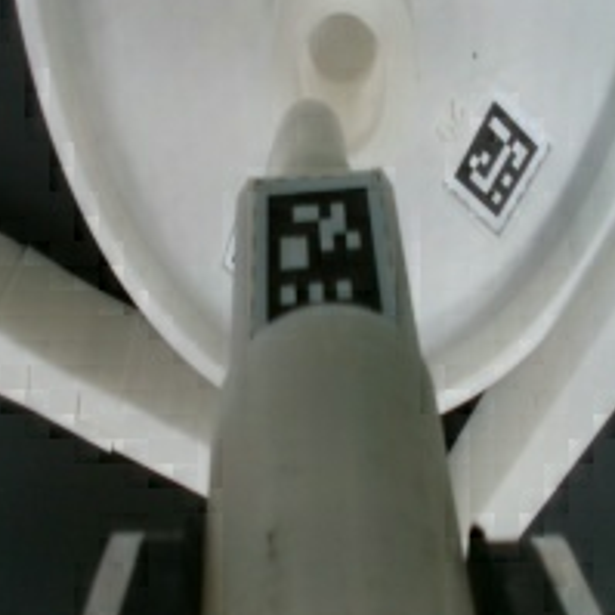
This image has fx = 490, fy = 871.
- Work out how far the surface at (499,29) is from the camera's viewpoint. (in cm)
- The camera is 15.0 cm from the surface at (499,29).
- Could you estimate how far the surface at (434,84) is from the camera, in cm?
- 15.9 cm.
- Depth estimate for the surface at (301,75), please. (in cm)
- It's 15.8 cm away.
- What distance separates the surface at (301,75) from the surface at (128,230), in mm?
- Close to 74 mm.
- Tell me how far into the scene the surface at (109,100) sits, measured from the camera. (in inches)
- Around 6.6 in.
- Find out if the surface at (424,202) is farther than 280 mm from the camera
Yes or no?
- no
